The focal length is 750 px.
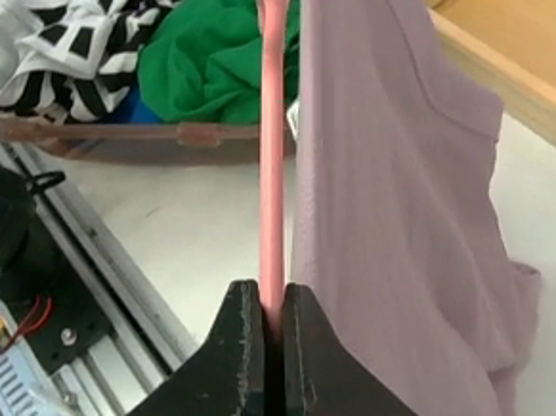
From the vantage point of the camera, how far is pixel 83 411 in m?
0.623

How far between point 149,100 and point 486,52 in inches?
11.86

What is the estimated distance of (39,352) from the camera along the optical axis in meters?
0.662

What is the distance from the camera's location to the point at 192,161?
28.32 inches

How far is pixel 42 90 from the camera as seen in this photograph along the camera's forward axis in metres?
0.715

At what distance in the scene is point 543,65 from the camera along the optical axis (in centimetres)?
68.0

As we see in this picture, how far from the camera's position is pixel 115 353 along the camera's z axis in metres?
0.645

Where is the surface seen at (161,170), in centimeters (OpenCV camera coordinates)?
(-11.5, -3.7, 74.3)

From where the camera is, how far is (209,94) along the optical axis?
65.7 centimetres

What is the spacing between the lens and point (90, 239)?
0.720 meters

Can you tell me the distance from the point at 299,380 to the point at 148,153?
642mm

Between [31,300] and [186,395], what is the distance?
0.635 m

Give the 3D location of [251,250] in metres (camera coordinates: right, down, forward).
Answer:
(-0.023, 0.038, 0.665)

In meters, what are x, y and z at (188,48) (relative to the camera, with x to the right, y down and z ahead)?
(-0.081, -0.144, 0.673)

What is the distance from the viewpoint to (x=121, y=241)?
0.712 m
